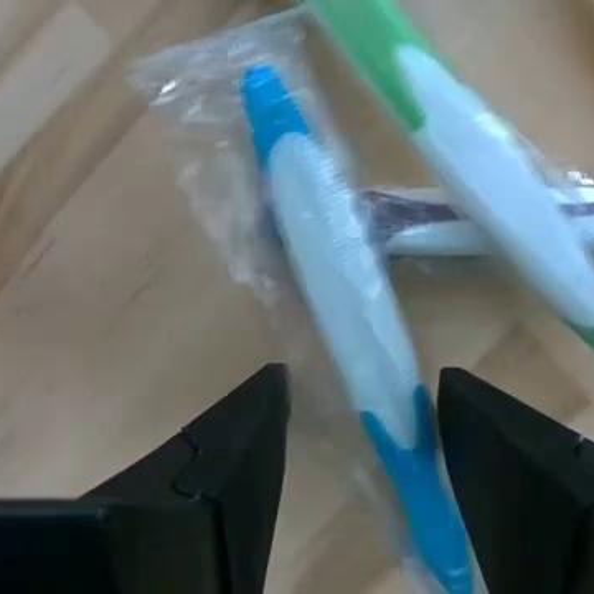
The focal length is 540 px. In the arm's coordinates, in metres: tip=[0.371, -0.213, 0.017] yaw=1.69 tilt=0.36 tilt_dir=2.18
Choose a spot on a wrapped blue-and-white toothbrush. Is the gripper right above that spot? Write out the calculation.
Wrapped blue-and-white toothbrush: pixel (340, 322)
Going straight down, the gripper lands at: (359, 395)
Offset right in the picture ~ -0.007 m
Offset up in the picture ~ 0.017 m
Picture right, in the arm's axes = (cos(yaw), sin(yaw)) = (cos(1.69), sin(1.69)) = (-0.119, 0.993)
Picture up, in the arm's axes = (-sin(yaw), cos(yaw)) = (-0.993, -0.119)
Move = offset right * picture right + offset up * picture up = -0.007 * (-0.119, 0.993) + 0.017 * (-0.993, -0.119) = (-0.016, -0.009) m
New position = tip + move = (0.371, -0.213) + (-0.016, -0.009) = (0.355, -0.222) m
Distance to move = sqrt((-0.016)**2 + (-0.009)**2) = 0.018 m
Lined up (within 0.02 m)? 0.018 < 0.02, so yes
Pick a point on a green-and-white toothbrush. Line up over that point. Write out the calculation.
Green-and-white toothbrush: pixel (489, 183)
Going straight down, the gripper lands at: (359, 395)
Offset right in the picture ~ 0.020 m
Offset up in the picture ~ 0.042 m
Picture right, in the arm's axes = (cos(yaw), sin(yaw)) = (cos(1.69), sin(1.69)) = (-0.119, 0.993)
Picture up, in the arm's axes = (-sin(yaw), cos(yaw)) = (-0.993, -0.119)
Move = offset right * picture right + offset up * picture up = 0.020 * (-0.119, 0.993) + 0.042 * (-0.993, -0.119) = (-0.044, 0.015) m
New position = tip + move = (0.371, -0.213) + (-0.044, 0.015) = (0.327, -0.198) m
Distance to move = sqrt((-0.044)**2 + 0.015**2) = 0.046 m
Lined up already (within 0.02 m)? 0.046 >= 0.02, so no
